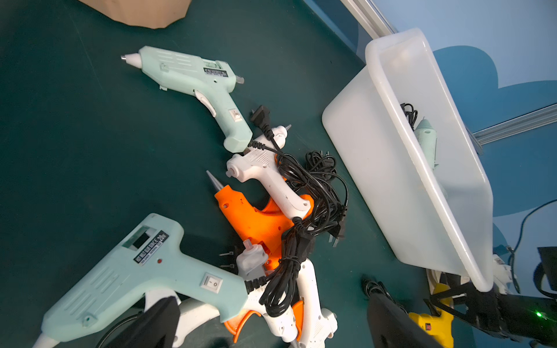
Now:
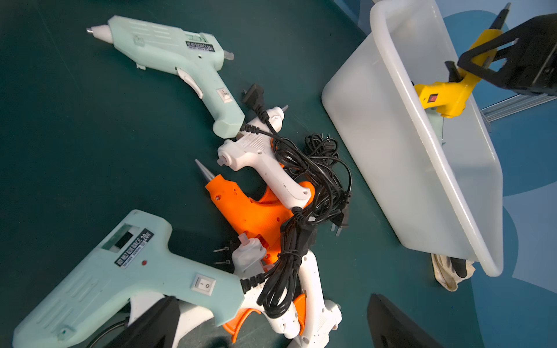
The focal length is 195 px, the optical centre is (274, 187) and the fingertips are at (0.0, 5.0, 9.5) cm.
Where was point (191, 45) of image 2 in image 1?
[207, 71]
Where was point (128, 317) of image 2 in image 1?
[141, 311]
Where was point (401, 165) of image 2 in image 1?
[395, 183]
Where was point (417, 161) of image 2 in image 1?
[410, 180]
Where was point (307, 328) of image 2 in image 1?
[304, 334]
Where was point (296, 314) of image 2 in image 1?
[294, 319]
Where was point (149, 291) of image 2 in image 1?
[162, 287]
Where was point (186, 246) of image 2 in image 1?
[196, 249]
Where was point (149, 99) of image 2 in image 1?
[168, 116]
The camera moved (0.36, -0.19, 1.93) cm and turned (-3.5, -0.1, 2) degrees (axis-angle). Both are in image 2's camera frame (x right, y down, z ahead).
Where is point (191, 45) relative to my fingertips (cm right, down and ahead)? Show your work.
Match in image 1: (207, 71)
Lens distortion: small
Without the rotation = (207, 71) rotated by (3.5, 0.1, -2) degrees = (200, 57)
Shift in y = 57 - 45 = 12 px
Pixels from centre = 57 - 187 = -130 px
Depth = (focal length * move down - pixels from centre * move ahead) / shift = (195 * (-0.19) - (-130) * 1.93) / 12 = (-37.05 - (-250.9)) / 12 = 213.85 / 12 = 17.8 cm
Right of the camera ~ -7.6 cm
Down from the camera ~ -12.2 cm
From the fingertips = (right, down, depth) - fingertips = (-7.6, -12.2, 17.8) - (0.0, 5.0, 9.5) = (-7.6, -17.2, 8.3) cm
If I closed now, would that point be between the fingertips? no
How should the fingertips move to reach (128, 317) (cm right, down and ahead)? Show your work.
Match in image 1: (141, 311)
Lens distortion: small
Without the rotation = (141, 311) rotated by (3.5, 0.1, -2) degrees = (150, 299)
Shift in x = 150 - 128 = 22 px
Pixels from centre = 150 - 274 = -124 px
Depth = (focal length * move right - pixels from centre * move ahead) / shift = (195 * 0.36 - (-124) * 1.93) / 22 = (70.2 - (-239.32)) / 22 = 309.52 / 22 = 14.1 cm
Right of the camera ~ -10.6 cm
Down from the camera ~ 8.8 cm
From the fingertips = (right, down, depth) - fingertips = (-10.6, 8.8, 14.1) - (0.0, 5.0, 9.5) = (-10.6, 3.8, 4.6) cm
If I closed now, would that point be between the fingertips? no
